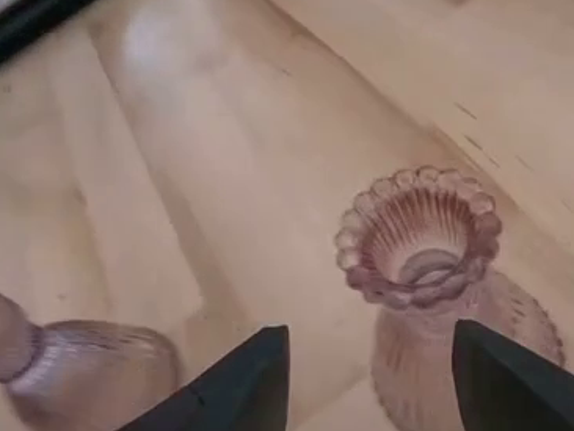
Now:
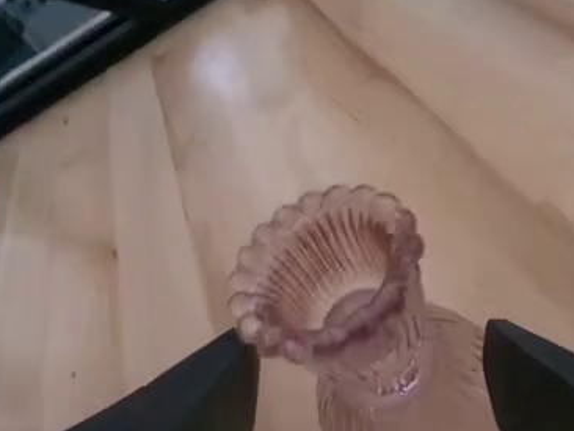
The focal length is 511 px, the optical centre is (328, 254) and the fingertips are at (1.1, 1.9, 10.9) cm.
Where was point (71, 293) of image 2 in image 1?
[46, 235]
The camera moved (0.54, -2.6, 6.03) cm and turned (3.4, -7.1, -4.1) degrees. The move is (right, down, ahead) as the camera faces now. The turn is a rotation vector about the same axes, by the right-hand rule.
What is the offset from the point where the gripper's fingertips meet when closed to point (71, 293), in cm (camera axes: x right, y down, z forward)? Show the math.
Match in image 1: (46, 235)
Lens distortion: small
With the camera's turn undone = (46, 235) rotated by (-3.4, 7.1, 4.1) degrees = (125, 249)
Disparity in x = 125 - 71 = 54 px
Pixels from centre = 125 - 328 = -203 px
Depth = (focal length * move right - pixels from centre * move ahead) / disparity = (511 * 0.54 - (-203) * 6.03) / 54 = (275.94 - (-1224.09)) / 54 = 1500.03 / 54 = 27.8 cm
Right of the camera = (x - centre x) * depth / focal length = (71 - 328) * 27.8 / 511 = -14.0 cm
Down from the camera = (y - centre y) * depth / focal length = (293 - 254) * 27.8 / 511 = 2.1 cm
Offset = (right, down, depth) - fingertips = (-14.0, 2.1, 27.8) - (1.1, 1.9, 10.9) = (-15.1, 0.2, 16.9) cm
Is that point where the fingertips would close? no
